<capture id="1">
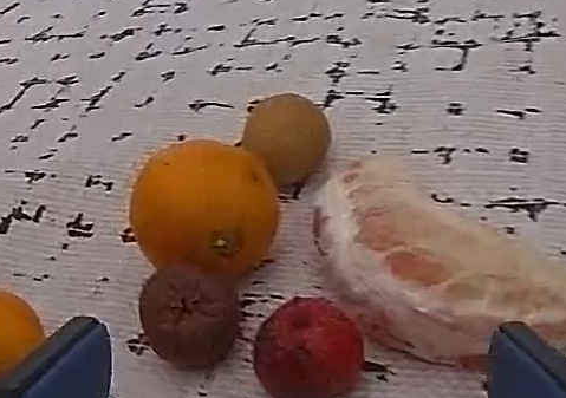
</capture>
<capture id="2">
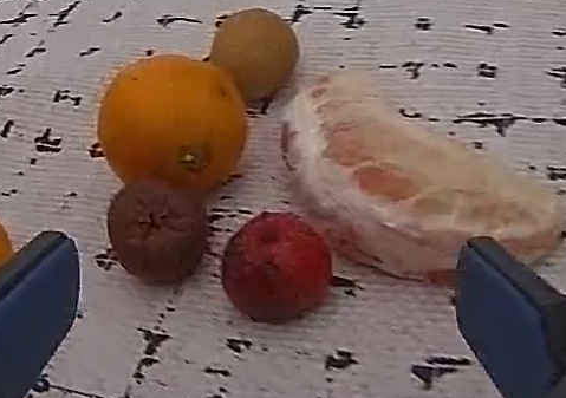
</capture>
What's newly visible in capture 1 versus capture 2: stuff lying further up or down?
Up.
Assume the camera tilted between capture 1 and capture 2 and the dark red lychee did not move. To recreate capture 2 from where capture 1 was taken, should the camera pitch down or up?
Down.
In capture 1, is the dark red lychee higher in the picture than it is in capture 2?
No.
